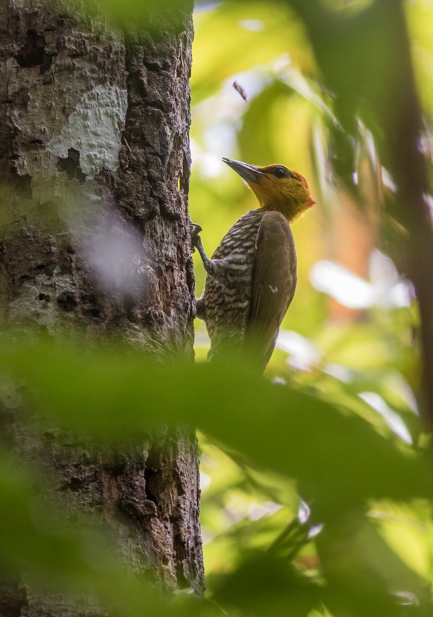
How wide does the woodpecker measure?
Just about 5.2 cm.
